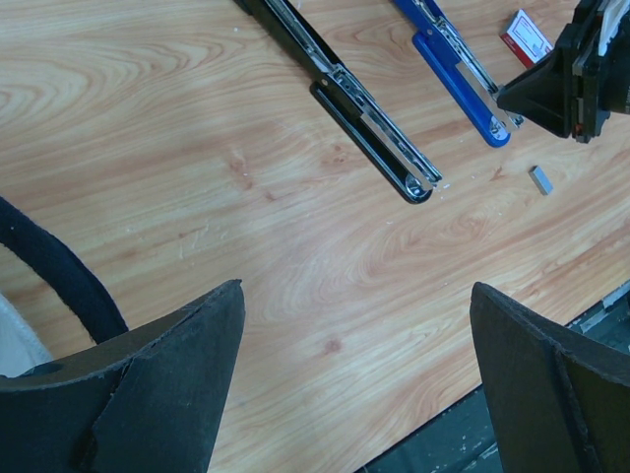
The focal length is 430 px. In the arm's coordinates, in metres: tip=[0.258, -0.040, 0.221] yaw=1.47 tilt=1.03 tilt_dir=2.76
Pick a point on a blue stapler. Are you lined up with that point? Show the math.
Blue stapler: at (440, 44)
Spot straight below the gripper: (244, 280)
Error right in the image: about 0.178 m
Error up in the image: about 0.232 m
Image right, in the arm's axes = (cos(yaw), sin(yaw)) = (cos(1.47), sin(1.47)) = (0.101, 0.995)
Image up, in the arm's axes = (-sin(yaw), cos(yaw)) = (-0.995, 0.101)
Move = error right * image right + error up * image up = 0.178 * (0.101, 0.995) + 0.232 * (-0.995, 0.101) = (-0.213, 0.201) m
Target = tip + move = (0.258, -0.040) + (-0.213, 0.201) = (0.045, 0.161) m
Distance to move = sqrt((-0.213)^2 + 0.201^2) = 0.293 m
Lined up (within 0.02 m)? 0.293 >= 0.02, so no
